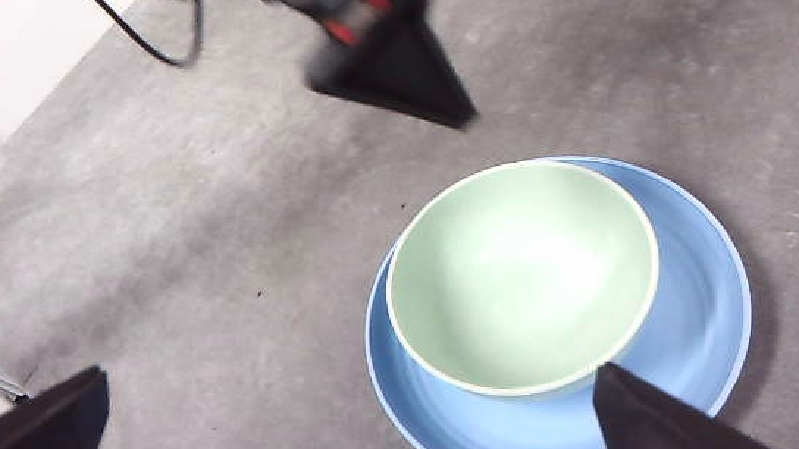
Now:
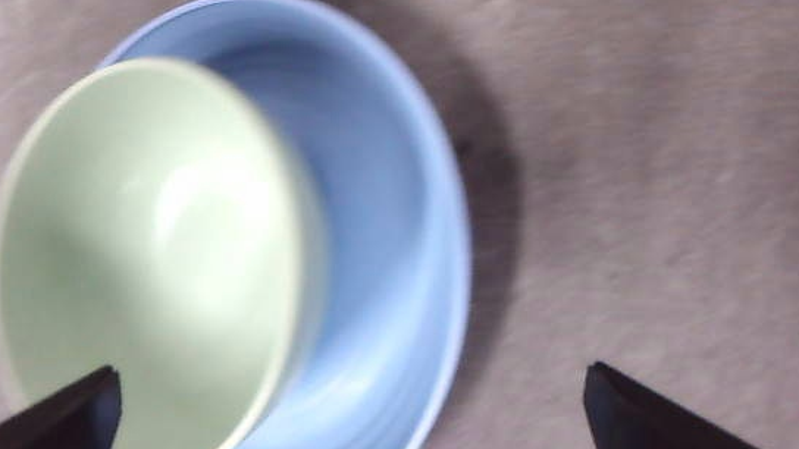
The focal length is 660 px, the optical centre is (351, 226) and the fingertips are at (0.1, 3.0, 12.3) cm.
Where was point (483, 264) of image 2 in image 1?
[742, 378]
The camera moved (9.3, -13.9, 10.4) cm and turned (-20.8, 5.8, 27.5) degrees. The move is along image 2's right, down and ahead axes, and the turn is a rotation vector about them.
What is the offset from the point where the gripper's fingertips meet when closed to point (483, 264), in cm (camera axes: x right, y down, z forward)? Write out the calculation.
Match in image 1: (742, 378)
Lens distortion: small
Without the rotation = (742, 378) rotated by (20.8, -5.8, -27.5) degrees = (638, -36)
Parallax in y = -36 − 264 = -300 px
Pixels from centre = -36 − 226 = -262 px
Depth = (focal length × move down − pixels from centre × move ahead) / parallax = (660 × (-13.9) − (-262) × 10.4) / (-300) = (-9174 − (-2724.8)) / (-300) = -6449.2 / (-300) = 21.5 cm
Right of the camera = (x − centre x) × depth / focal length = (483 − 351) × 21.5 / 660 = 4.3 cm
Down from the camera = (y − centre y) × depth / focal length = (264 − 226) × 21.5 / 660 = 1.2 cm
Offset = (right, down, depth) − fingertips = (4.3, 1.2, 21.5) − (0.1, 3.0, 12.3) = (4.2, -1.8, 9.2) cm
Between the fingers? no
